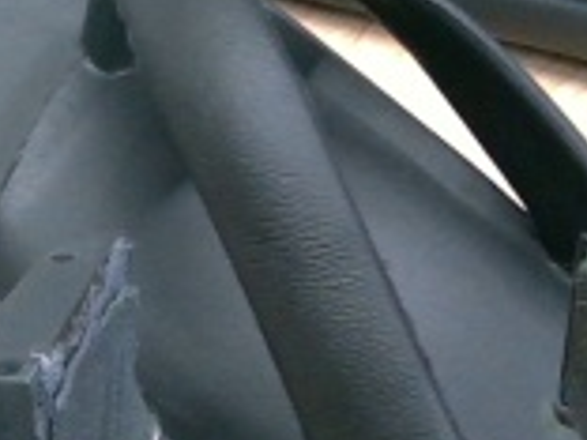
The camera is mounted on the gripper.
Query: What is the distance between the camera and the spot at pixel (415, 148)? [millimeters] Leave out the unit.
Result: 195
Query: Ranking the spot at pixel (118, 178) and the spot at pixel (216, 430) by distance from the camera, which comes out farther?
Result: spot at pixel (118, 178)
Query: Depth-wise, which is further back, the spot at pixel (107, 186) or the spot at pixel (190, 65)?
Result: spot at pixel (107, 186)
Query: distance camera the spot at pixel (570, 220)
[millimeters] Leave out the unit.
Result: 181
Query: Give the depth of the spot at pixel (171, 242) relative to the camera. [millimeters] Leave out the unit.
Result: 170
